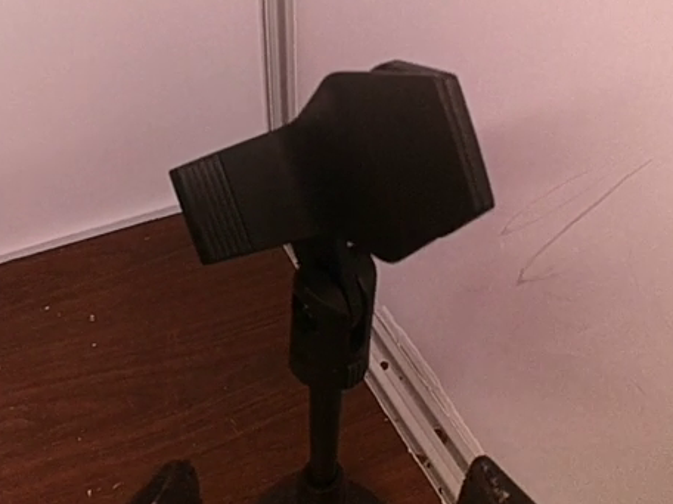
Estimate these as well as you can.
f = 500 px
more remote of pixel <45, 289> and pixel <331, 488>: pixel <45, 289>
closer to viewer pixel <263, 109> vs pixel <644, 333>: pixel <644, 333>
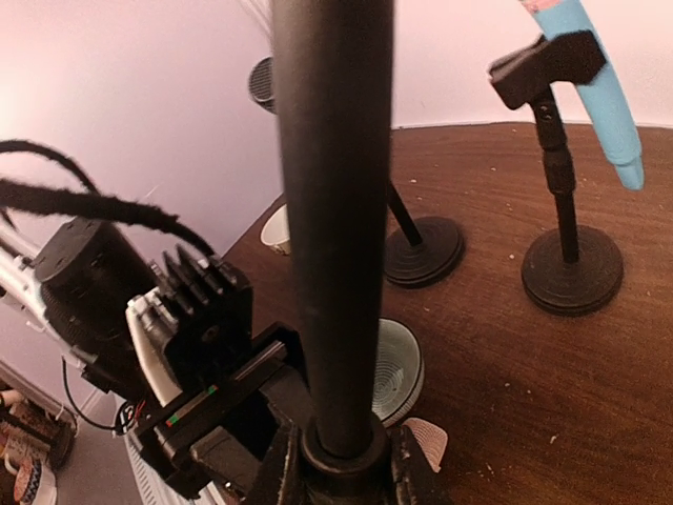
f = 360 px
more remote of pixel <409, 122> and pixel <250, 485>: pixel <409, 122>
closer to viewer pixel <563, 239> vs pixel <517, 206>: pixel <563, 239>
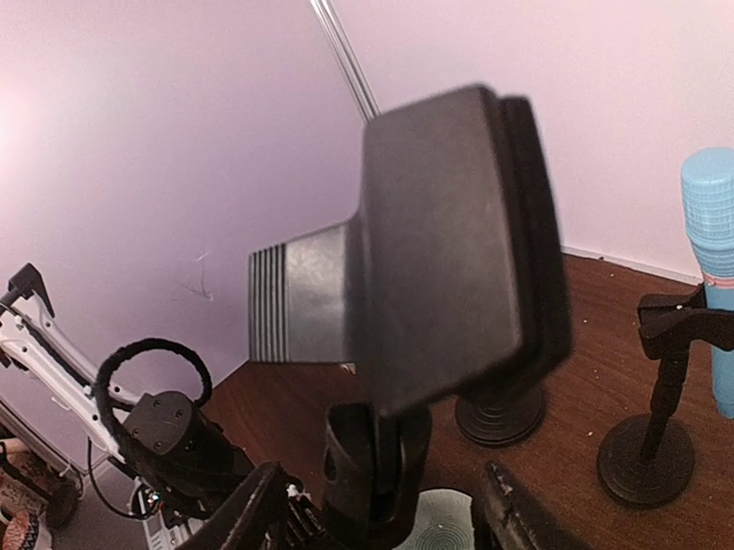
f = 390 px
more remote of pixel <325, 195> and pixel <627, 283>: pixel <325, 195>
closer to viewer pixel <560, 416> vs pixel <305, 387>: pixel <560, 416>
